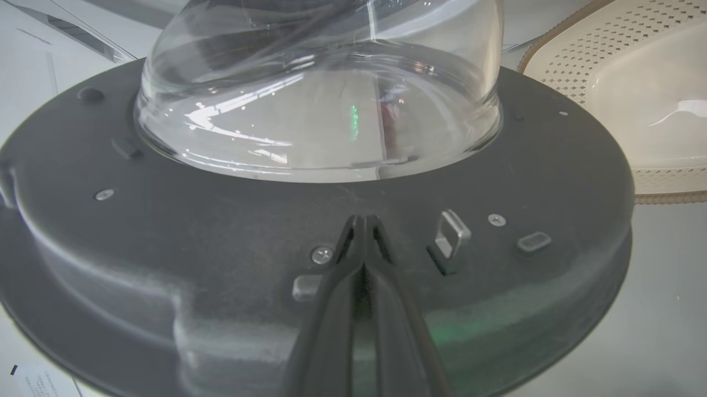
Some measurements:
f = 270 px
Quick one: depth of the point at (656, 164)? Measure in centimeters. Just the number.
35.3
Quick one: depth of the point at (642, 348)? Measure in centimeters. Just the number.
38.5
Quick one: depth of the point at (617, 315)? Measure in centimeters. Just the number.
42.1
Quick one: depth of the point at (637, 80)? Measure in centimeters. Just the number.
34.4
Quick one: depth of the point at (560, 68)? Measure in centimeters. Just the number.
33.5
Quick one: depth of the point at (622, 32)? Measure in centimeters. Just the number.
29.1
